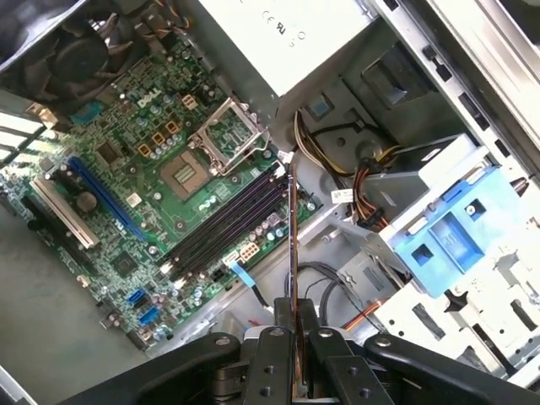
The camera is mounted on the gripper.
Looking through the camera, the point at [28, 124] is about 32.1 centimeters away.
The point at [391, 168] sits 27.7 centimeters from the camera.
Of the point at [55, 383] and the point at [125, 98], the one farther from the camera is the point at [125, 98].
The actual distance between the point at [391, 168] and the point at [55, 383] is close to 31.2 centimeters.
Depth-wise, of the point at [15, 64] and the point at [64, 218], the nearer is the point at [15, 64].
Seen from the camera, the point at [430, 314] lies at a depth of 21.6 centimeters.
